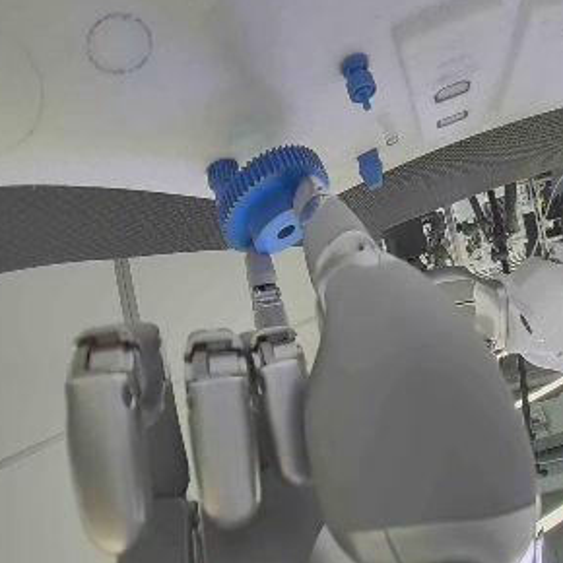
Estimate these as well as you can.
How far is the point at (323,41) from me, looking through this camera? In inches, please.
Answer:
roughly 3.8 in
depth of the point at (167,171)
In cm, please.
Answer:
roughly 16.0 cm
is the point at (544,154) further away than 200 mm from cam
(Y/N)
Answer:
Y
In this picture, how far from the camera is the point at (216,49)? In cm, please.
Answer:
roughly 9.0 cm
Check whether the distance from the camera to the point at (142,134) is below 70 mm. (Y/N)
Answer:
N
